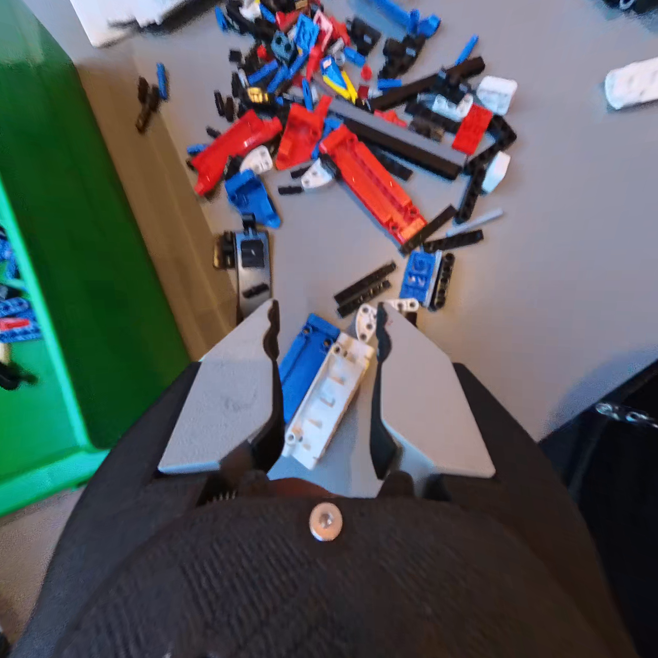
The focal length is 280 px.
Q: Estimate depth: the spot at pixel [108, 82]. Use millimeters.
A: 203
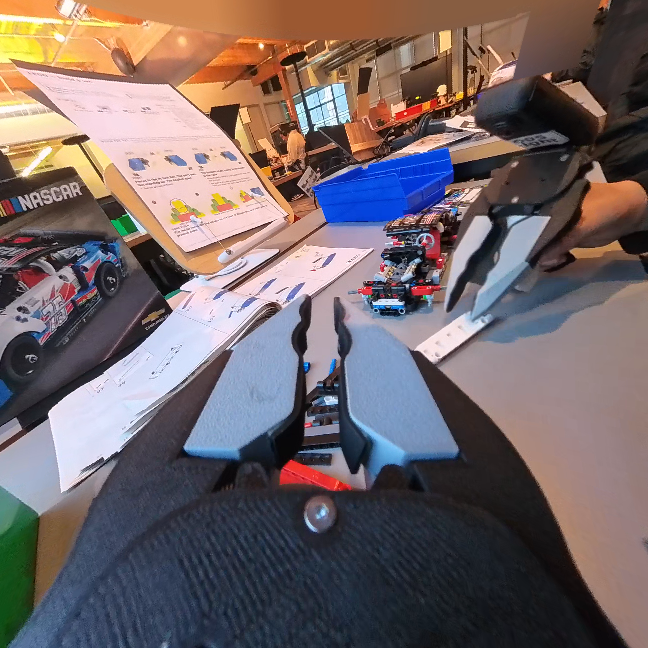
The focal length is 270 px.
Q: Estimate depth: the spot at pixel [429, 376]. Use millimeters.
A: 85
